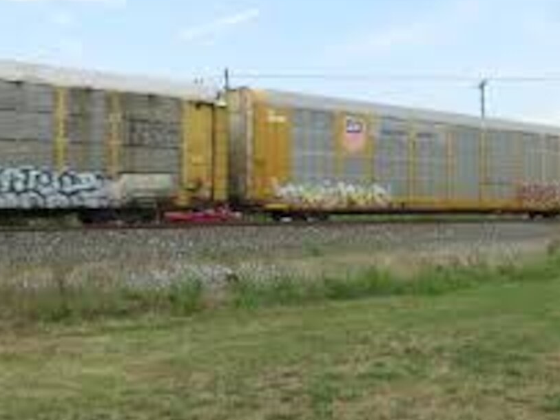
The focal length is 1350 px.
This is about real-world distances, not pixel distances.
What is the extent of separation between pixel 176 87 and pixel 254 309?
13825 millimetres

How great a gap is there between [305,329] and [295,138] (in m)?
18.7

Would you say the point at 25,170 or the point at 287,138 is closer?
the point at 25,170

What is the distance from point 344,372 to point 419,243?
1649cm

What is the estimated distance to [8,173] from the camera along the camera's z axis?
2559 centimetres

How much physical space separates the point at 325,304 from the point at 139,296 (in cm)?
248

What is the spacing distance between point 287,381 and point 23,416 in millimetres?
2139

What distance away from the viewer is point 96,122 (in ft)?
90.3

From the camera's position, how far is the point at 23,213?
85.9 feet

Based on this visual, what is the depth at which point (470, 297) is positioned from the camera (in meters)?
18.2

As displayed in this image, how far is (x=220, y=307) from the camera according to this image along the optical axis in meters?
16.8

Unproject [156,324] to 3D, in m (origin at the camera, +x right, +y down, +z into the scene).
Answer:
(-1.38, 1.27, 14.97)

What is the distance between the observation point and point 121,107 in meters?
28.1

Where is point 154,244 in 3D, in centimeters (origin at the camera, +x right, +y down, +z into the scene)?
(-205, 56, 2207)

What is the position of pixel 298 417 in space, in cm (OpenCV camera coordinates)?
(12, 136, 880)

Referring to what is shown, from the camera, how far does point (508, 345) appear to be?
11.9 metres

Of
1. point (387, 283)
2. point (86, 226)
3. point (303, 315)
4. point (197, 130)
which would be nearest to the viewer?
point (303, 315)

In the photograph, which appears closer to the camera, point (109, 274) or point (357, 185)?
point (109, 274)

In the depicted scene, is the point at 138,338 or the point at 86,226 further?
the point at 86,226

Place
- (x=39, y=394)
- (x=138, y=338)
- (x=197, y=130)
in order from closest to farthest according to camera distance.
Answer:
(x=39, y=394), (x=138, y=338), (x=197, y=130)

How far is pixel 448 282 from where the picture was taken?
815 inches

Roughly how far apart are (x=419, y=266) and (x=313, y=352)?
1029 cm

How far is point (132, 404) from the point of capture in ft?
30.3
